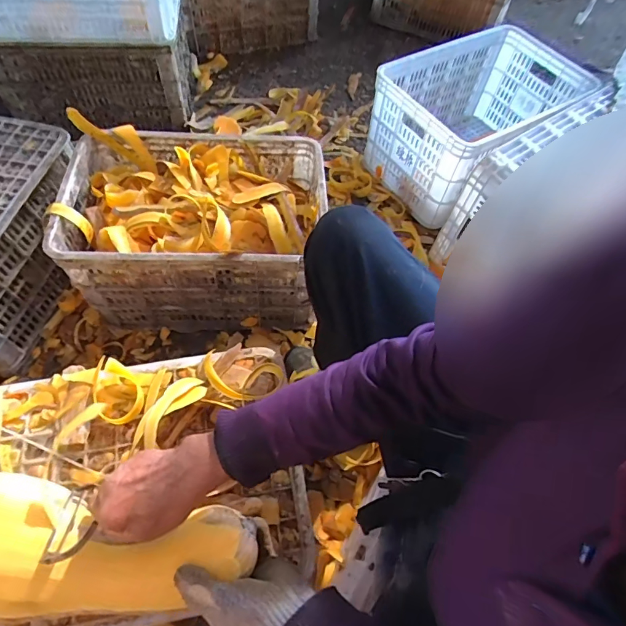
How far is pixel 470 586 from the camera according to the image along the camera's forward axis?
0.317m

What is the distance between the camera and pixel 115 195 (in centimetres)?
89.5

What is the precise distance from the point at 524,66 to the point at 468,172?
1.911 ft

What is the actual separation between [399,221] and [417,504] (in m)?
0.904

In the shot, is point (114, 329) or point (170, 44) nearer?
point (114, 329)

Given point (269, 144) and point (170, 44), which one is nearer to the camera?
point (269, 144)

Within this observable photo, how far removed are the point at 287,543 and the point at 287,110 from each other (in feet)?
4.240

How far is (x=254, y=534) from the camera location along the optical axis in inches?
19.12

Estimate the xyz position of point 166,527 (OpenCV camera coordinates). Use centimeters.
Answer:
(-14.5, 21.2, 42.7)

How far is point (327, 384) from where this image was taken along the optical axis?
412 mm

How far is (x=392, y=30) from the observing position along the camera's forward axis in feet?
5.987

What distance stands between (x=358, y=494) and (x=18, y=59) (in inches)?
53.45

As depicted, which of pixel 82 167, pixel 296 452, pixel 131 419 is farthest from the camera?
pixel 82 167

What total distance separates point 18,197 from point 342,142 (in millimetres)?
940

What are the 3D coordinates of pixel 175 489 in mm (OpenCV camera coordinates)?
(-135, 172, 422)

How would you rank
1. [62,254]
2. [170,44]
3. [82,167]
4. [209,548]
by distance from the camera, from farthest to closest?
[170,44] → [82,167] → [62,254] → [209,548]

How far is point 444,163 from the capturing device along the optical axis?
107.0 centimetres

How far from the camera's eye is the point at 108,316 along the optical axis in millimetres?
973

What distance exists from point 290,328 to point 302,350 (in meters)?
0.078

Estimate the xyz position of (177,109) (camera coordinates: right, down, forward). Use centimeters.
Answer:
(-40.7, -61.0, 129.5)

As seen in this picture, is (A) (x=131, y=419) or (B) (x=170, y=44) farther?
(B) (x=170, y=44)

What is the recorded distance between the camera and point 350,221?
54.1 centimetres

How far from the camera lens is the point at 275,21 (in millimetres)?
1580
